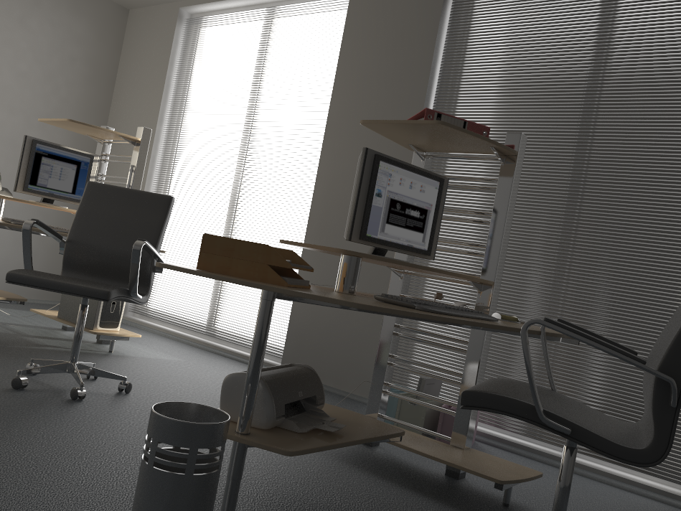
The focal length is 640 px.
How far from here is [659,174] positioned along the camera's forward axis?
3.33 metres

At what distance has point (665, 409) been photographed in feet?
5.33

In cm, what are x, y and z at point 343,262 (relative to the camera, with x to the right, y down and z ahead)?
(1, 2, 232)

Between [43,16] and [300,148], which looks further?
[43,16]

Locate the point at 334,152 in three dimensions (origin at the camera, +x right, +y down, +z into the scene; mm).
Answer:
(-46, -738, 4570)

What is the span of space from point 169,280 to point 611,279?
3650mm

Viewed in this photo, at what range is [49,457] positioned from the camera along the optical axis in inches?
85.8

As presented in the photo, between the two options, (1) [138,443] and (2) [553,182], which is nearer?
(1) [138,443]

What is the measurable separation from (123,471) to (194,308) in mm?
3199

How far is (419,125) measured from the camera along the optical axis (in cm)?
263

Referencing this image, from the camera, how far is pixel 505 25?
398 centimetres

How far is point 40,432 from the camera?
2416mm

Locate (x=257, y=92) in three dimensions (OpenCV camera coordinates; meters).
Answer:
(-0.68, -1.33, 5.21)

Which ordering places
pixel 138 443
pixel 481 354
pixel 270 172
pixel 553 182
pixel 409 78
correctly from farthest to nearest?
pixel 270 172 > pixel 409 78 > pixel 553 182 > pixel 481 354 > pixel 138 443

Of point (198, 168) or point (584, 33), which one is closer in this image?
point (584, 33)

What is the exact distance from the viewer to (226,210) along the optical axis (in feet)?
17.8

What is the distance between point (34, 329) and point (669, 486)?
413 cm

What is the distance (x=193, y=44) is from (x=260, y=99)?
1.12 meters

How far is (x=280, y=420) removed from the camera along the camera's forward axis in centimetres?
200

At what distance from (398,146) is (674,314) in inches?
98.8

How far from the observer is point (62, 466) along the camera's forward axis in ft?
6.94

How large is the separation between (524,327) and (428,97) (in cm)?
276

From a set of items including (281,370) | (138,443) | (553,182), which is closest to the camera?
(281,370)
